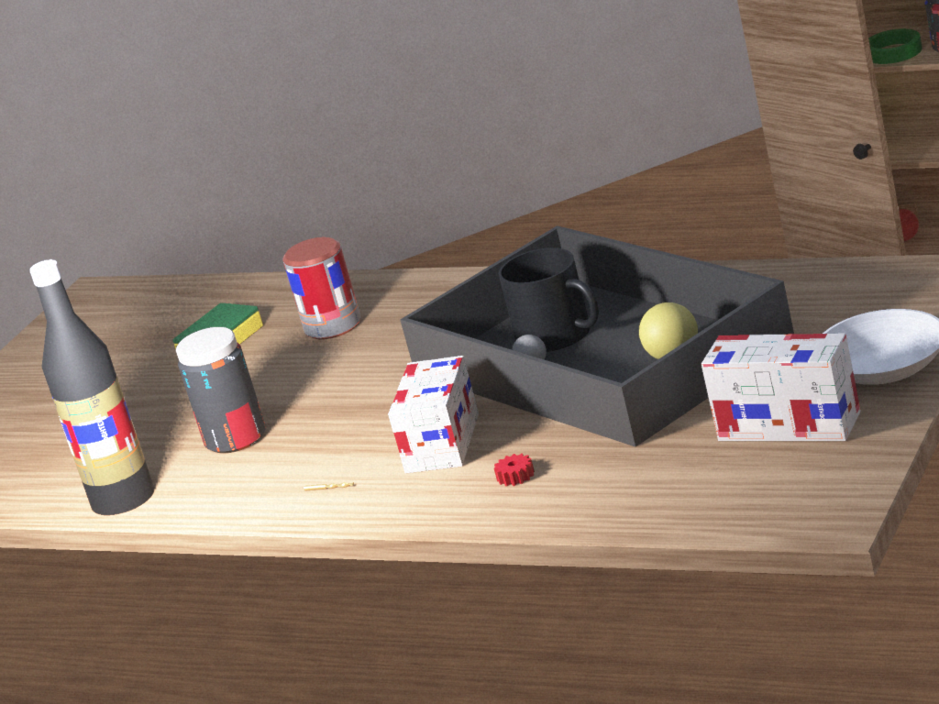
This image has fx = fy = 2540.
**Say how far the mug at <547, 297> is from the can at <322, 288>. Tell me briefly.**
Roughly 0.33 m.

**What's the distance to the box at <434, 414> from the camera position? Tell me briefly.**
The depth is 2.77 m.

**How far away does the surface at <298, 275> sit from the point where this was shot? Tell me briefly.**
Depth: 3.13 m.

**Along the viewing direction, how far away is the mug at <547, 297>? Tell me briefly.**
2.96 m.

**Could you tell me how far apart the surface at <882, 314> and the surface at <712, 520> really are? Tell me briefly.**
~0.38 m

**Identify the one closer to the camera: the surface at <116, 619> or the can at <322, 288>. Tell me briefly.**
The can at <322, 288> is nearer the lens.

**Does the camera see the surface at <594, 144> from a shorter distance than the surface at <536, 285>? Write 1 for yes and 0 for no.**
0

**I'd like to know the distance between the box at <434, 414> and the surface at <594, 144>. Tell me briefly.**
~2.90 m

